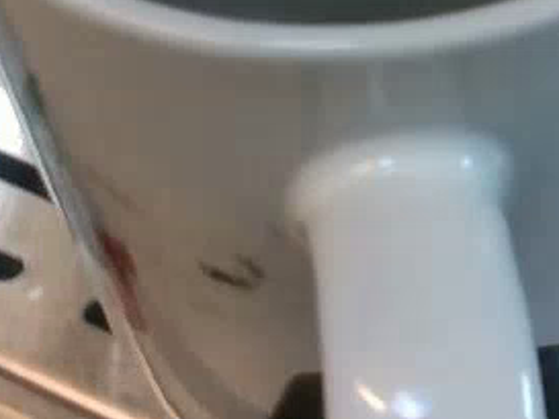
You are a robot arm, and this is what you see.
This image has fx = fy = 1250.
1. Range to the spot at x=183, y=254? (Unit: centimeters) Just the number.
12.6
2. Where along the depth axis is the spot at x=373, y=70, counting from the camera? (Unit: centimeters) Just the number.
9.9
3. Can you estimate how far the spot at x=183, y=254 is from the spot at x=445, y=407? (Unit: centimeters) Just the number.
4.4
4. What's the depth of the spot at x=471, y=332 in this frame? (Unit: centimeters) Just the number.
9.2
